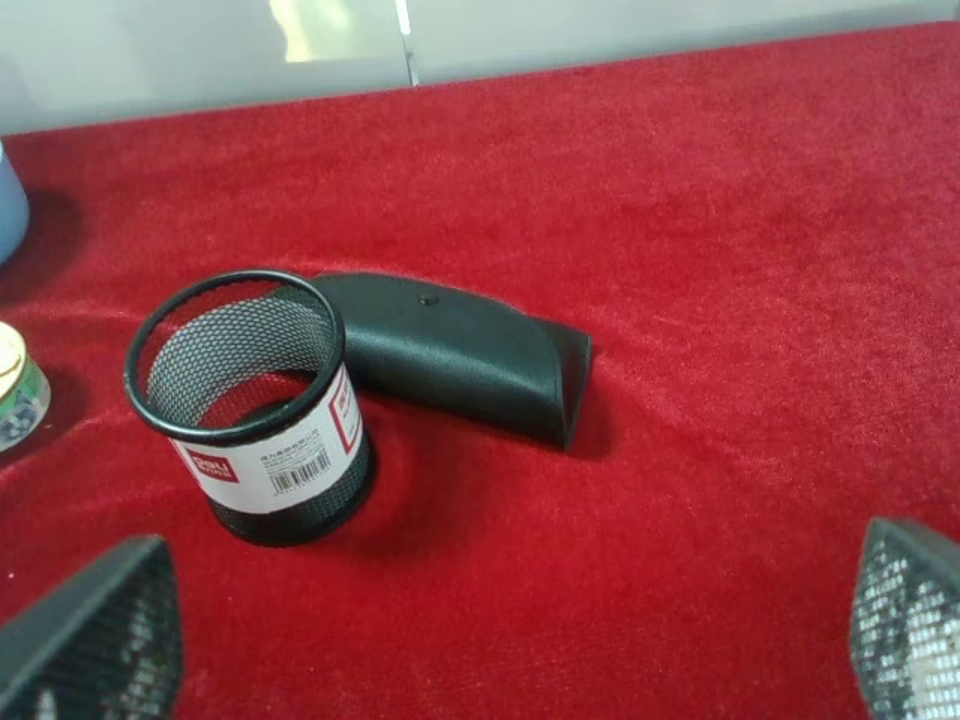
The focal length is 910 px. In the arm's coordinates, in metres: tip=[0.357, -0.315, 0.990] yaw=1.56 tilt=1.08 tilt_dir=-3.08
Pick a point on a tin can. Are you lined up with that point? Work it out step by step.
Tin can: at (24, 389)
Going straight down, the gripper lands: below the image
Gap right in the image ≈ -0.255 m
Gap up in the image ≈ 0.231 m
Image right, in the arm's axes = (cos(yaw), sin(yaw)) = (cos(1.56), sin(1.56)) = (0.011, 1.000)
Image up, in the arm's axes = (-sin(yaw), cos(yaw)) = (-1.000, 0.011)
Move = gap right × image right + gap up × image up = -0.255 × (0.011, 1.000) + 0.231 × (-1.000, 0.011) = (-0.234, -0.252) m
New position = tip + move = (0.357, -0.315) + (-0.234, -0.252) = (0.123, -0.567) m
Length of the move = √((-0.234)² + (-0.252)²) = 0.344 m
Lined up (within 0.02 m)? 0.344 ≥ 0.02, so no
